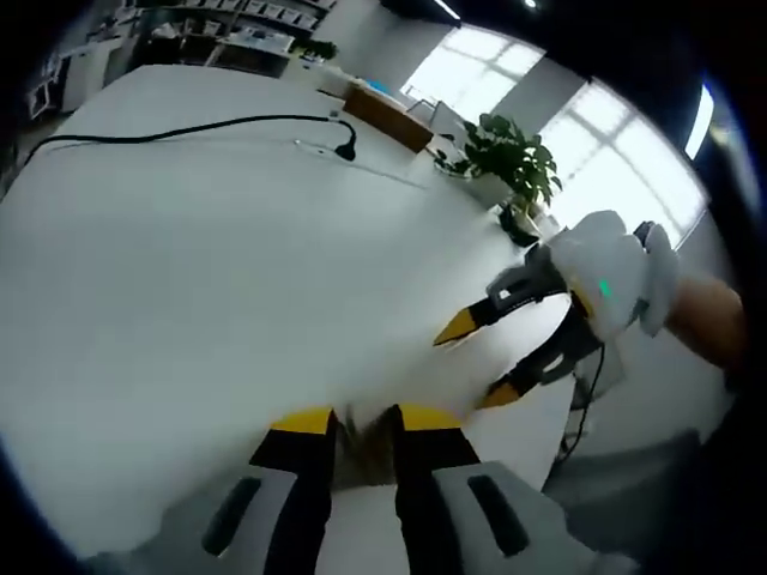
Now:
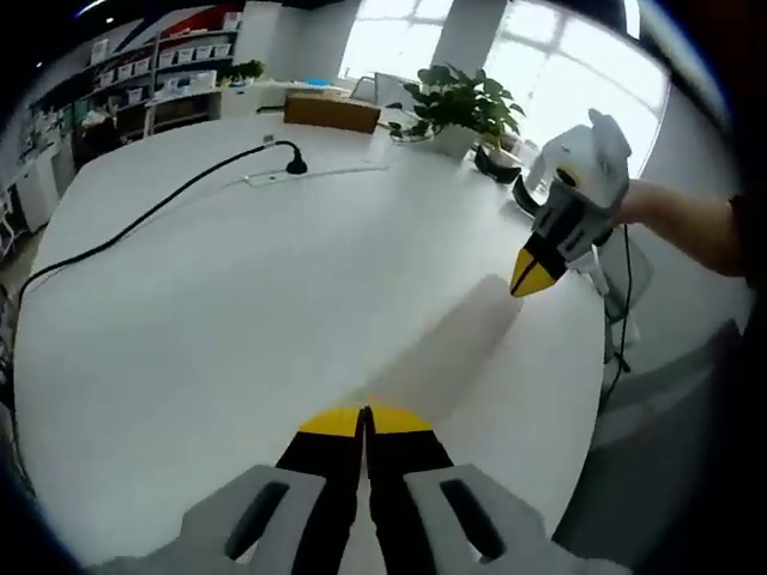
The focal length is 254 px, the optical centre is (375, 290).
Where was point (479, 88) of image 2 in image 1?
[530, 151]
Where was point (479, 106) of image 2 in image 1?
[524, 167]
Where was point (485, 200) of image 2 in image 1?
[497, 254]
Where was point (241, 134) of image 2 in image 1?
[300, 102]
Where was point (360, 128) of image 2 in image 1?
[408, 144]
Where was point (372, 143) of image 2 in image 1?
[414, 161]
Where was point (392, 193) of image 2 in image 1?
[420, 213]
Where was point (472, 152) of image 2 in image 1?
[499, 208]
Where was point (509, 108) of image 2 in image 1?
[550, 179]
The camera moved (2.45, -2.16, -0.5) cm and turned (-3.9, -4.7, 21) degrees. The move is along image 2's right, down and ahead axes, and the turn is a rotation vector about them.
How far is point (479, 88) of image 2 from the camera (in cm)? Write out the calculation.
Match in image 1: (530, 151)
Lens distortion: too large to triangulate
Depth ≈ 59.9 cm
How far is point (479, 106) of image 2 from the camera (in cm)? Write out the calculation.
Match in image 1: (524, 167)
Lens distortion: too large to triangulate
Depth ≈ 63.7 cm
